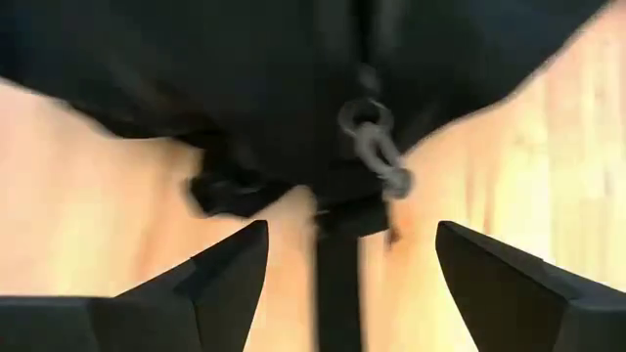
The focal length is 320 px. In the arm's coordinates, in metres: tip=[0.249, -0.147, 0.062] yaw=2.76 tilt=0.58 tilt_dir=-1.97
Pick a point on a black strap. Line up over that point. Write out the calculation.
Black strap: pixel (336, 287)
Going straight down, the gripper lands at: (334, 241)
Offset right in the image ≈ 0.001 m
Offset up in the image ≈ -0.024 m
Image right, in the arm's axes = (cos(yaw), sin(yaw)) = (cos(2.76), sin(2.76)) = (-0.928, 0.372)
Image up, in the arm's axes = (-sin(yaw), cos(yaw)) = (-0.372, -0.928)
Move = offset right × image right + offset up × image up = 0.001 × (-0.928, 0.372) + (-0.024) × (-0.372, -0.928) = (0.008, 0.023) m
Goal = tip + move = (0.249, -0.147) + (0.008, 0.023) = (0.257, -0.124) m
Distance to move = √(0.008² + 0.023²) = 0.024 m
Lined up before moving (within 0.02 m)? 0.024 ≥ 0.02, so no
